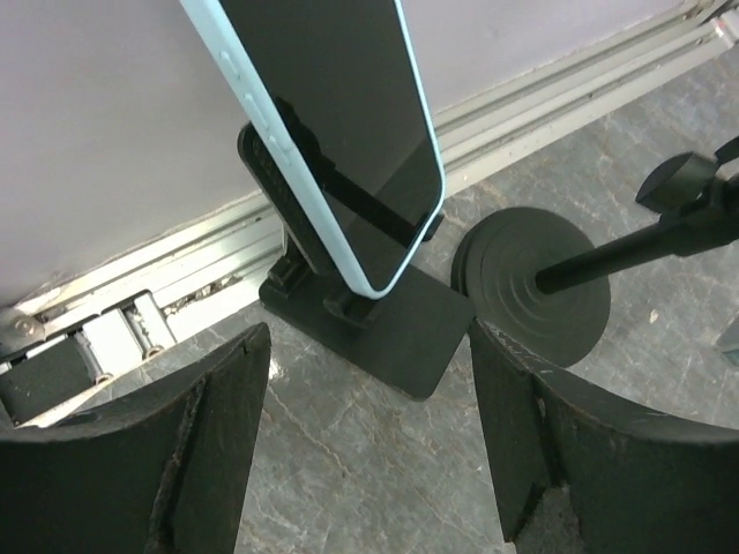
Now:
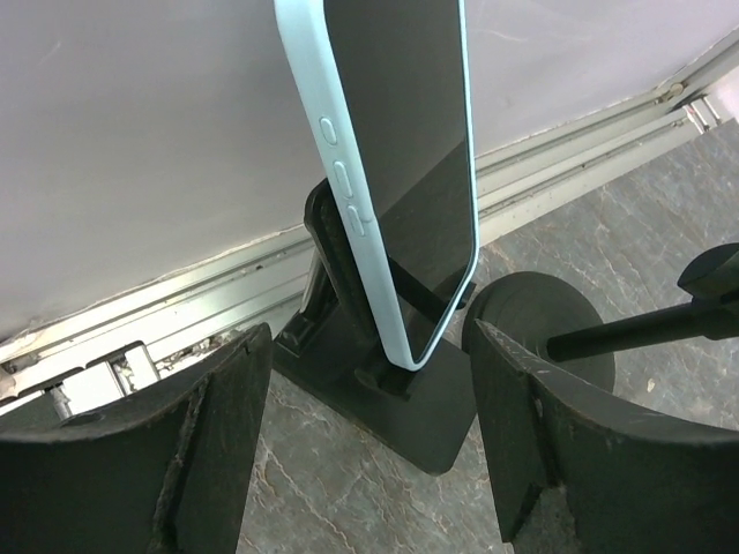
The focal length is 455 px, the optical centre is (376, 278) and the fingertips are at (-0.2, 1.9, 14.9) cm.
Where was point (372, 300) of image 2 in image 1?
[318, 230]
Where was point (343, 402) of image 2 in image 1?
[331, 336]
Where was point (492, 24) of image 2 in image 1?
out of view
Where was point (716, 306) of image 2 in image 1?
[677, 221]
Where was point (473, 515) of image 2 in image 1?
[463, 439]
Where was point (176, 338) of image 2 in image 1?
[180, 285]
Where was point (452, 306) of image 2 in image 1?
[417, 238]
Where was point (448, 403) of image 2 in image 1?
[430, 334]
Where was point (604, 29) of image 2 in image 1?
out of view
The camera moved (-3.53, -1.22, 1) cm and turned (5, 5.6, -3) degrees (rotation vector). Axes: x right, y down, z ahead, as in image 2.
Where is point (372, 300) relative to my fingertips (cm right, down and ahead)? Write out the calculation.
Match in image 1: (318, 230)
Lens distortion: small
With the camera's turn undone = (318, 230) rotated by (-5, -5.6, 3) degrees = (274, 265)
Shift in x = 274 - 372 = -98 px
Pixels from centre = 274 - 376 = -102 px
Depth = (focal length × move right - pixels from centre × move ahead) / shift = (455 × (-3.53) - (-102) × 1) / (-98) = (-1606.15 - (-102)) / (-98) = -1504.15 / (-98) = 15.3 cm
Right of the camera = (x - centre x) × depth / focal length = (372 - 376) × 15.3 / 455 = -0.1 cm
Down from the camera = (y - centre y) × depth / focal length = (300 - 278) × 15.3 / 455 = 0.7 cm
Offset = (right, down, depth) - fingertips = (-0.1, 0.7, 15.3) - (-0.2, 1.9, 14.9) = (0.1, -1.2, 0.4) cm
If I closed now, would that point be between the fingertips? maybe
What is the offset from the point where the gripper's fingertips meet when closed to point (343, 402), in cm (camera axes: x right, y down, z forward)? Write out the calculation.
Match in image 1: (331, 336)
Lens distortion: small
With the camera's turn undone = (331, 336) rotated by (-5, -5.6, 3) degrees = (280, 374)
Shift in x = 280 - 343 = -63 px
Pixels from centre = 280 - 376 = -96 px
Depth = (focal length × move right - pixels from centre × move ahead) / shift = (455 × (-3.53) - (-96) × 1) / (-63) = (-1606.15 - (-96)) / (-63) = -1510.15 / (-63) = 24.0 cm
Right of the camera = (x - centre x) × depth / focal length = (343 - 376) × 24.0 / 455 = -1.7 cm
Down from the camera = (y - centre y) × depth / focal length = (402 - 278) × 24.0 / 455 = 6.5 cm
Offset = (right, down, depth) - fingertips = (-1.7, 6.5, 24.0) - (-0.2, 1.9, 14.9) = (-1.5, 4.6, 9.1) cm
If I closed now, would that point be between the fingertips? no
